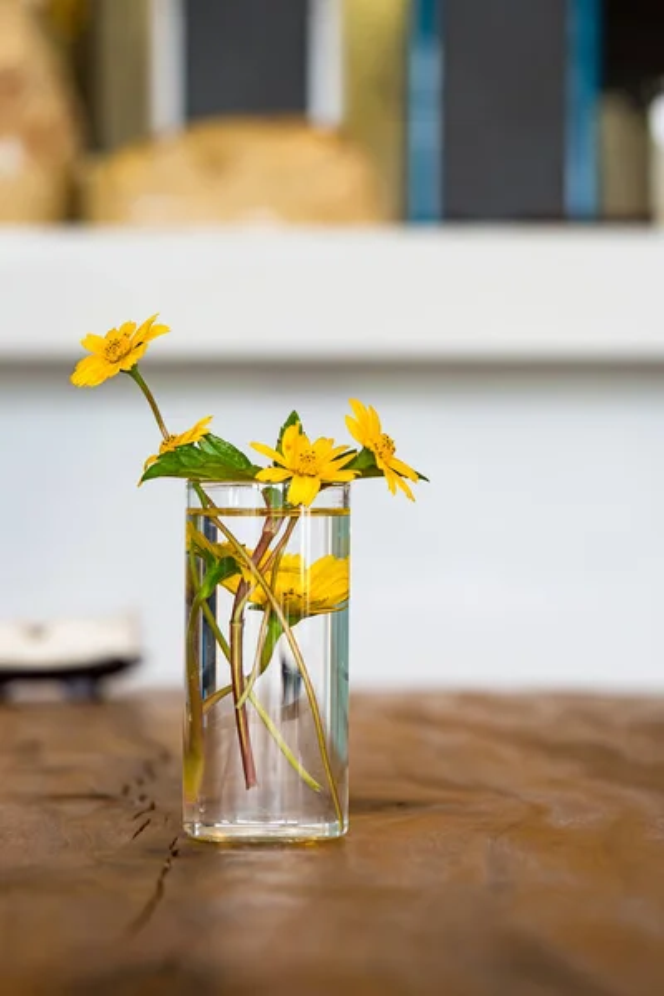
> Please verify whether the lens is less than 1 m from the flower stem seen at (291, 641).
yes
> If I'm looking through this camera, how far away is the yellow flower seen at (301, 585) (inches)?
roughly 24.1 in
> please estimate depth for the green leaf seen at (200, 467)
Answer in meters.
roughly 0.604 m
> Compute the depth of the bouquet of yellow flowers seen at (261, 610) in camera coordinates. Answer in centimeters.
roughly 60.7 cm
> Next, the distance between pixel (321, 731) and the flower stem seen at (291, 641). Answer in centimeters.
roughly 2.7 cm
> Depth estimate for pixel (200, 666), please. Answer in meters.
roughly 0.613 m
